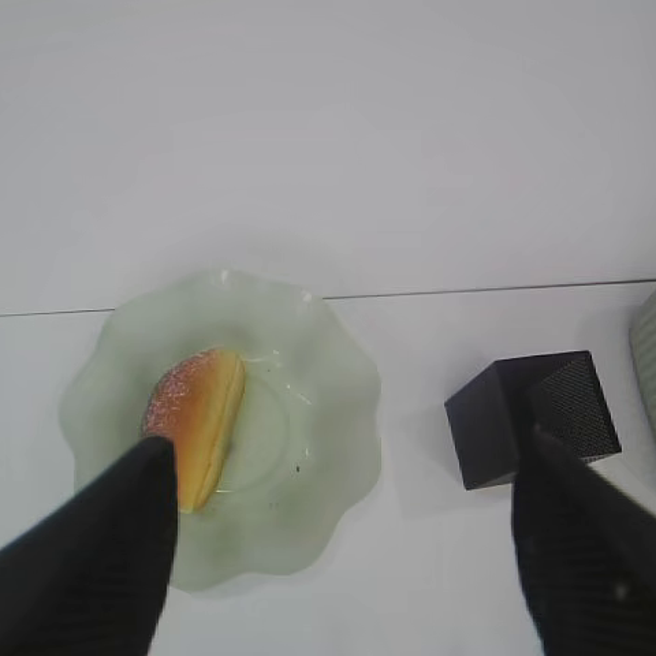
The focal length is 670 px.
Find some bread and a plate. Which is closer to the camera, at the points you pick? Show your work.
Bread: at (198, 420), depth ≈ 45.5 cm
Plate: at (319, 409), depth ≈ 52.1 cm
Depths: 45.5 < 52.1
Answer: bread
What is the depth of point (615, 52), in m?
0.751
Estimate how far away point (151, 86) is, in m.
0.629
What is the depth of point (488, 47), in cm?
72.2
